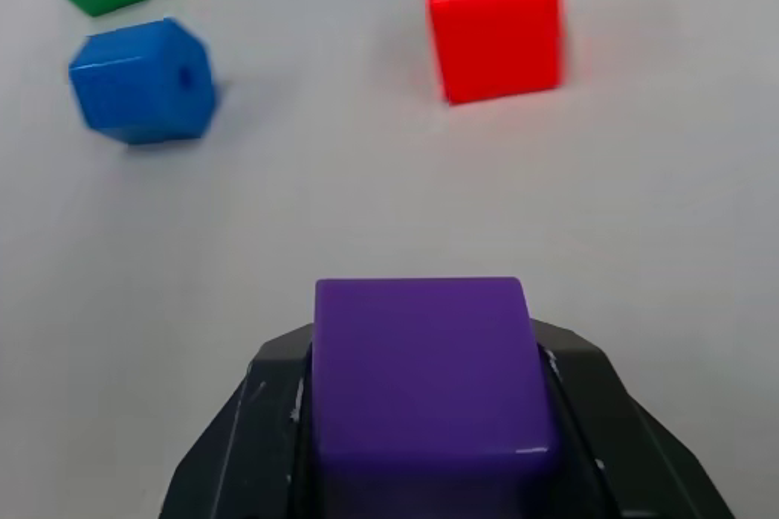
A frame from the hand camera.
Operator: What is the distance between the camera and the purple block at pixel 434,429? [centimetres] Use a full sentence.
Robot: Relative to the camera, the purple block at pixel 434,429 sits at a depth of 6.7 centimetres.
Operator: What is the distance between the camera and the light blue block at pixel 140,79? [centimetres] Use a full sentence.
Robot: Relative to the camera, the light blue block at pixel 140,79 sits at a depth of 15.6 centimetres.
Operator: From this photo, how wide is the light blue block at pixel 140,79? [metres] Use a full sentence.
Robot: The width of the light blue block at pixel 140,79 is 0.038 metres.
